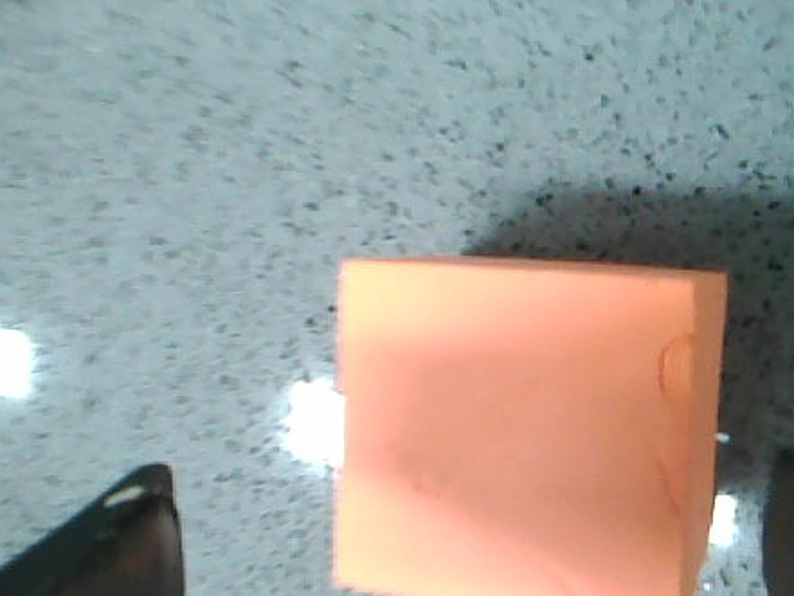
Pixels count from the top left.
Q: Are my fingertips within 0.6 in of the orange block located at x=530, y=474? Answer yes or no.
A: no
